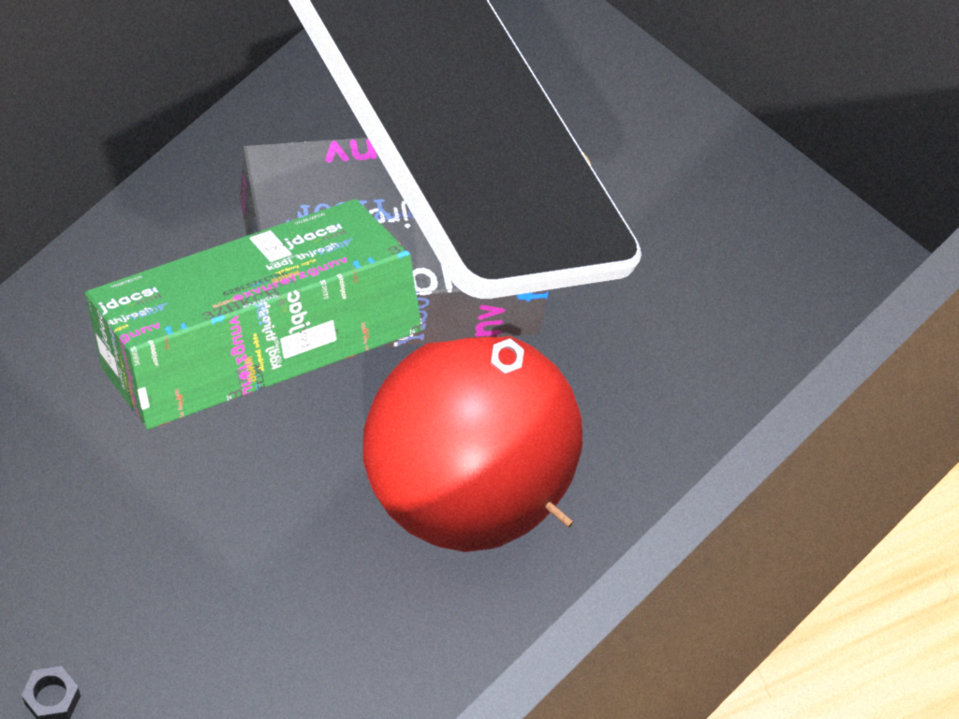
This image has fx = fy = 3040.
Prompt: Seen from the camera, which is farther off, the box @ (253, 312) or point (210, 31)?
Response: Point (210, 31).

Prompt: Can you tell if the nut @ (45, 681) is more than 200 cm away from the camera? Answer yes or no.
Response: No.

Prompt: What's the distance from my viewpoint to point (158, 698)?
Response: Roughly 99.6 cm.

Prompt: What is the depth value of point (138, 48)?
Response: Roughly 103.6 cm.

Prompt: Tell me if point (240, 98) is beyond 80 cm from the camera. Answer yes or no.
Response: Yes.

